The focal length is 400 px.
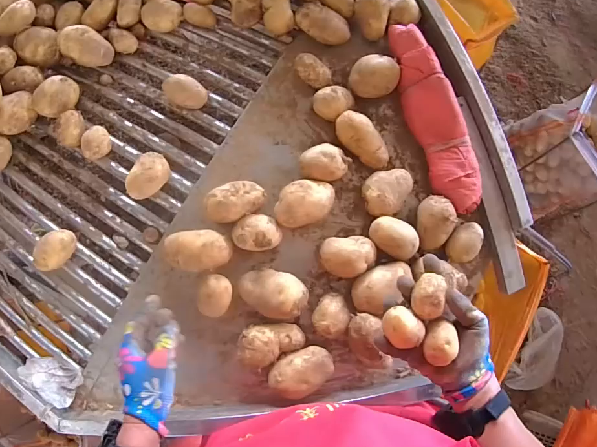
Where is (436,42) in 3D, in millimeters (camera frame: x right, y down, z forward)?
(240, -297, 585)

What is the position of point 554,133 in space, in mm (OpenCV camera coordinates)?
(700, -240, 891)

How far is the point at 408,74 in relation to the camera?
539mm

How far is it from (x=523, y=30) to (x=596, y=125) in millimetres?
845

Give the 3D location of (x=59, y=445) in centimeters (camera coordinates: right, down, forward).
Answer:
(-62.9, 61.7, 81.7)

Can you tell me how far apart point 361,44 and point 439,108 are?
0.17 meters

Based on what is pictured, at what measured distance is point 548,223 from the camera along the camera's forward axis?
1375mm

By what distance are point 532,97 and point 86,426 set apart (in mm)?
1897

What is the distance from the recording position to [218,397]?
52.4 centimetres

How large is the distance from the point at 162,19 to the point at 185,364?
1.760 feet

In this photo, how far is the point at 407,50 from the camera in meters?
0.52

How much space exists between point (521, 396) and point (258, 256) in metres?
1.35

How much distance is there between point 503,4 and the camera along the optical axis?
820 mm

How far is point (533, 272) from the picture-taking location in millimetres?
675

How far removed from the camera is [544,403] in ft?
4.23

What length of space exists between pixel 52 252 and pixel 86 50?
12.80 inches

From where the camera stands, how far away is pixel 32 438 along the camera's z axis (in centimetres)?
76.9

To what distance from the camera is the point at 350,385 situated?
0.53 metres
